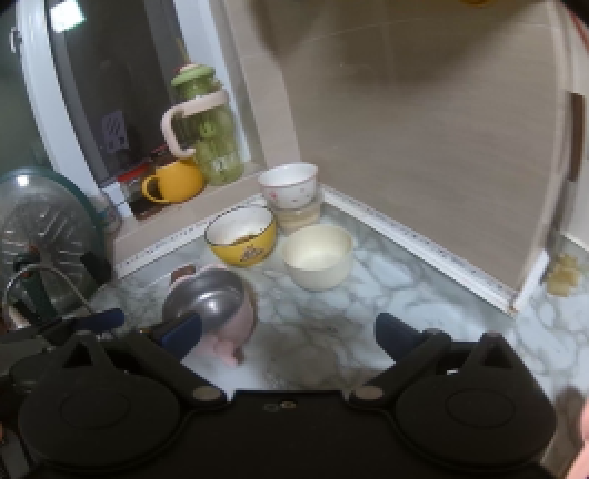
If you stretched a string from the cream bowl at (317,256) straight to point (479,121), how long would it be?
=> around 13.4 inches
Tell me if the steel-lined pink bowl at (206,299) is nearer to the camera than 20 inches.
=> yes
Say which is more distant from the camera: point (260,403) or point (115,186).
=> point (115,186)
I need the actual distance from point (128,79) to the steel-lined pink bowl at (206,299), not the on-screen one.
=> around 19.3 inches
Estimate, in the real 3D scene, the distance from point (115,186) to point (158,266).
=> around 7.9 inches
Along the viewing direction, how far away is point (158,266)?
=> around 20.4 inches
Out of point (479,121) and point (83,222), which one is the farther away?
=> point (83,222)
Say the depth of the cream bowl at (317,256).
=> around 18.9 inches
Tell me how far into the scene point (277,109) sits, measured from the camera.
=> around 19.8 inches
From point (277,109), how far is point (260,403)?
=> around 21.7 inches
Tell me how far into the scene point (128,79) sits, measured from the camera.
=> around 16.8 inches
